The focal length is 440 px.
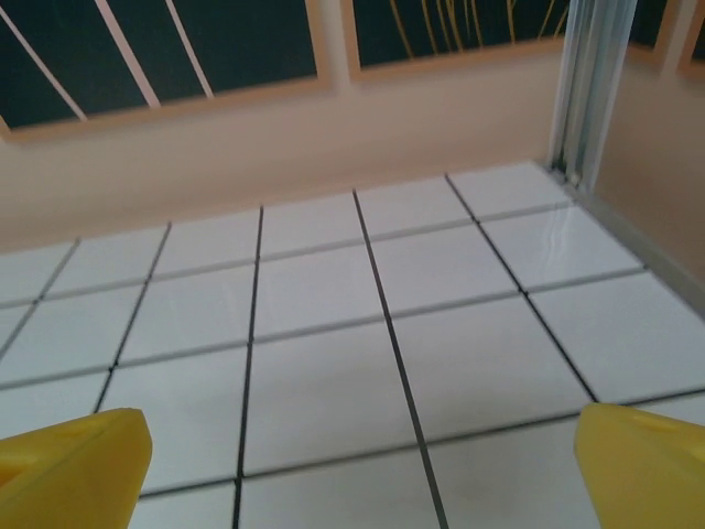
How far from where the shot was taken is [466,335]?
28.9cm

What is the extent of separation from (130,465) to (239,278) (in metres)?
0.291

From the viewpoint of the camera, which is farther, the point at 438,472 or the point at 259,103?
the point at 259,103

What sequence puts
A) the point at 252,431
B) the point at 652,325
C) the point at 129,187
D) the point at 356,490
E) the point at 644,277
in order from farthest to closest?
the point at 129,187 → the point at 644,277 → the point at 652,325 → the point at 252,431 → the point at 356,490

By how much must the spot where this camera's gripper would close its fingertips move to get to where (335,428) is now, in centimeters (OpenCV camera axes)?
(-1.2, 5.6, 15.5)

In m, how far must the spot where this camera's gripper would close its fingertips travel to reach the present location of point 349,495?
0.148

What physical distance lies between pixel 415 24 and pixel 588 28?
0.546 feet

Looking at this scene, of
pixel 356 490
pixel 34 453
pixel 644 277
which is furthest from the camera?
pixel 644 277

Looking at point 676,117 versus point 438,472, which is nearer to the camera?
point 438,472

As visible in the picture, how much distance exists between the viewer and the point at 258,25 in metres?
0.397

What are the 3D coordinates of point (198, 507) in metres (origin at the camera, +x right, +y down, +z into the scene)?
(-0.079, 0.123, 0.222)

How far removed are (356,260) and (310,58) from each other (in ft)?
0.678

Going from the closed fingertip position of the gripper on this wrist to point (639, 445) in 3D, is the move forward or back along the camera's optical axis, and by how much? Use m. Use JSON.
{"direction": "back", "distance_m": 0.020}

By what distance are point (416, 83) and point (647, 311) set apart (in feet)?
0.980

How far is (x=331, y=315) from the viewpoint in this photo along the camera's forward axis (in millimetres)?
322

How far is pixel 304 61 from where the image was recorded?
1.374 ft

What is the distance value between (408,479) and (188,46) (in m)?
0.403

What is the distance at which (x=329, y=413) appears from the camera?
0.841 ft

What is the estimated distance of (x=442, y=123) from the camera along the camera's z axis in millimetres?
471

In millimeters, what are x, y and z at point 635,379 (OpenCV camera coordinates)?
(162, 63, 247)

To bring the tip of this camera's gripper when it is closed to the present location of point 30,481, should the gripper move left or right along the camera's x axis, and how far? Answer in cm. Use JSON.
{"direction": "left", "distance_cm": 4.9}

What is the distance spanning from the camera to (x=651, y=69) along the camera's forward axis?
0.378 meters

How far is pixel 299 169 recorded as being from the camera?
481 millimetres

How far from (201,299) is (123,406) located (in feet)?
0.332

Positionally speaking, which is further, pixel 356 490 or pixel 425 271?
pixel 425 271

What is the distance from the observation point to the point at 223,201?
490 mm

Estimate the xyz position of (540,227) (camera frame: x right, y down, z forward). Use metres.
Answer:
(0.162, -0.036, 0.373)
